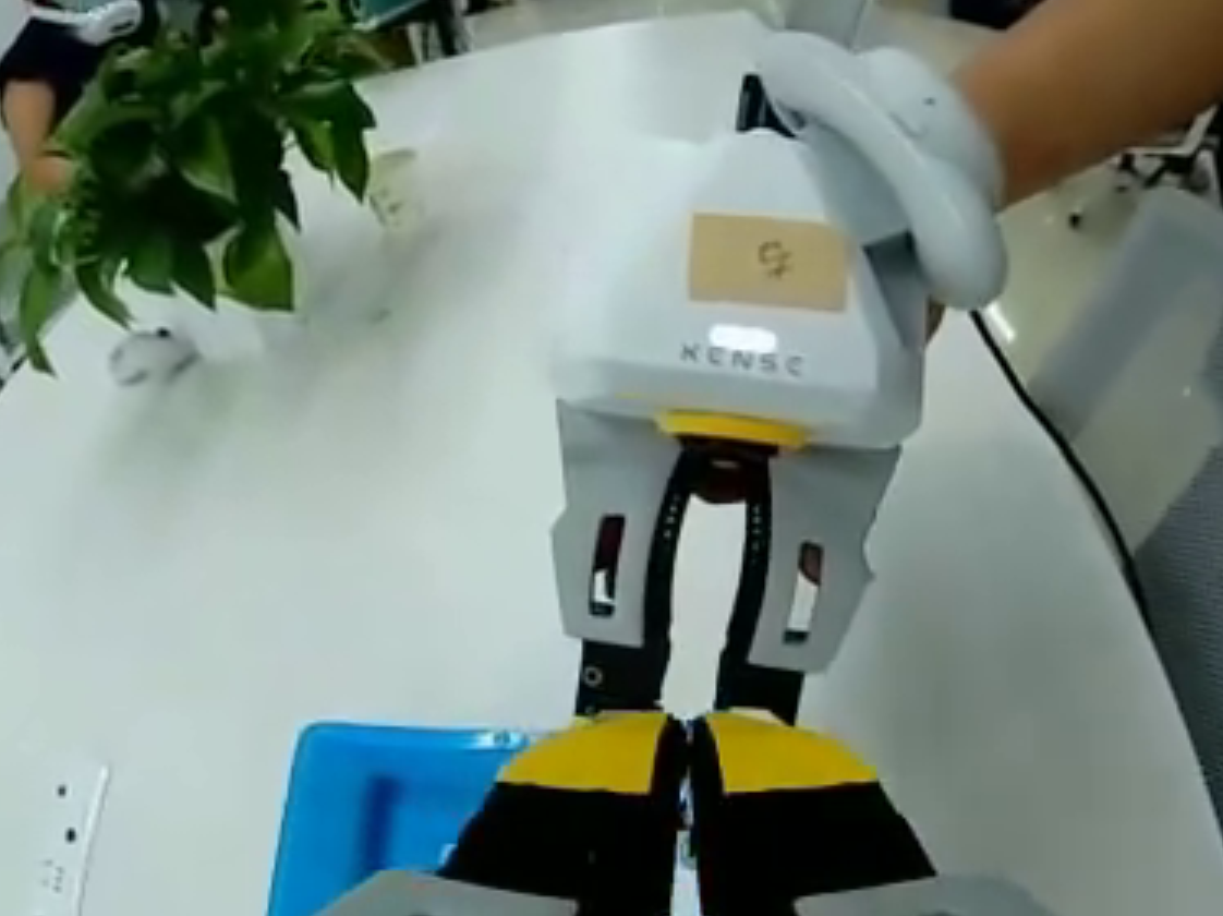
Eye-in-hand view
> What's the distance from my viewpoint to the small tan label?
It's roughly 10.7 centimeters from the lens.
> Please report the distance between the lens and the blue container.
It's 25.4 centimeters away.
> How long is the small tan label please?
Roughly 2.4 centimeters.
